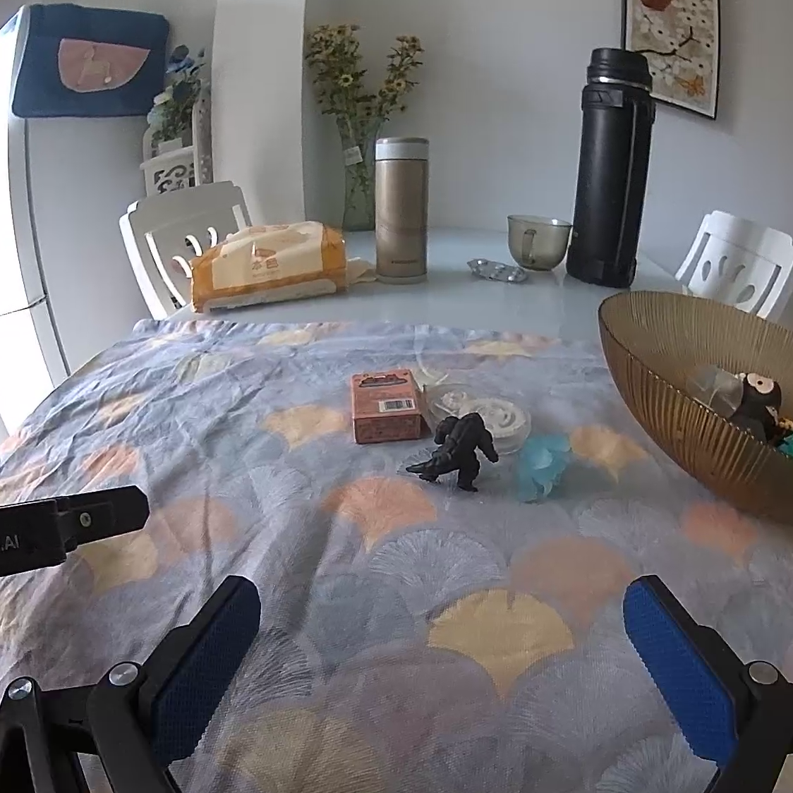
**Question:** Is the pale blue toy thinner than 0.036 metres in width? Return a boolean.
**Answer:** True

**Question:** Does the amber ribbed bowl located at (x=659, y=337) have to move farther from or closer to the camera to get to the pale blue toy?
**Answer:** Closer

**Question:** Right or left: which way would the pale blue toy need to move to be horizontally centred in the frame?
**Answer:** Left

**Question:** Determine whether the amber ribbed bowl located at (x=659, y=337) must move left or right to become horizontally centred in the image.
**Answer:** Left

